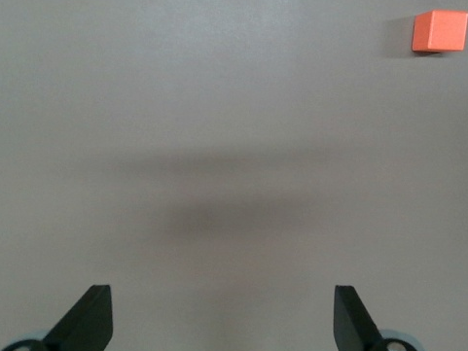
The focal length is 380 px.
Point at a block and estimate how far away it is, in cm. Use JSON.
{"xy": [438, 27], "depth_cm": 48.5}
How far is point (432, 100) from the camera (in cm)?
55.5
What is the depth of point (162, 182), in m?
0.56
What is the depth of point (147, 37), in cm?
52.0
